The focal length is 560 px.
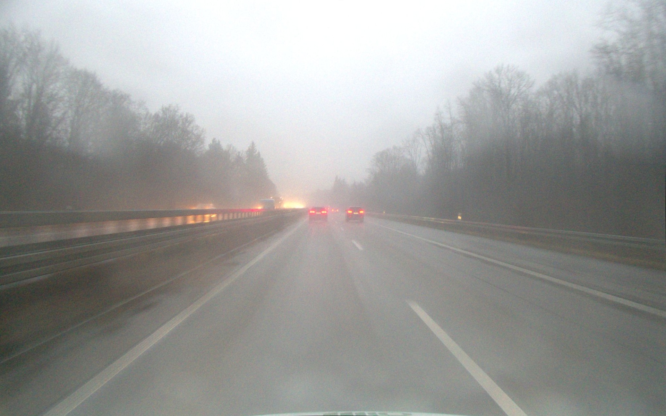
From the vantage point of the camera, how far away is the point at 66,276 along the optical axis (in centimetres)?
893

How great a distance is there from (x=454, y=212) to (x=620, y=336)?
33999 mm

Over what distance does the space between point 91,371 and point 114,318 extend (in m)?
2.24

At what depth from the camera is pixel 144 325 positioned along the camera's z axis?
7.21 meters

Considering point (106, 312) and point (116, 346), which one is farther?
point (106, 312)

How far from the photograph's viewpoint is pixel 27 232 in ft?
25.4

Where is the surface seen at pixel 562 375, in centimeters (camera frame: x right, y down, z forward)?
(210, 153, 525)

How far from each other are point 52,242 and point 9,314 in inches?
89.4

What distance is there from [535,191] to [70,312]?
125 feet

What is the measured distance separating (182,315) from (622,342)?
566 cm

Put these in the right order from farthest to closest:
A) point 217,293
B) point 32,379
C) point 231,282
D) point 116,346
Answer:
point 231,282
point 217,293
point 116,346
point 32,379

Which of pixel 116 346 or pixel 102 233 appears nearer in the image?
pixel 116 346

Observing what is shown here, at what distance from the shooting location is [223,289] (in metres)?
10.4

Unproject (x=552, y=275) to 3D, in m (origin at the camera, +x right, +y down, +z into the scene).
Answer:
(5.13, 1.61, 13.43)

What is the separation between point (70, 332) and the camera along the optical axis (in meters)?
6.42

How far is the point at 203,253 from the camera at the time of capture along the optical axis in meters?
15.7

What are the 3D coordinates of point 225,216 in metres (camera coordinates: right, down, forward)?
(-4.77, 0.46, 23.69)

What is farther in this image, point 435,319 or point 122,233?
point 122,233

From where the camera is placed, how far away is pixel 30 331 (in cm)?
569

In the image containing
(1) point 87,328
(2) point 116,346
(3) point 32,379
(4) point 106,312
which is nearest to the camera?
(3) point 32,379

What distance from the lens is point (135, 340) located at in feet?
20.7

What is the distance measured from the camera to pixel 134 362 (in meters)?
5.38

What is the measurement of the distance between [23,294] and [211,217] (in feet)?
43.7
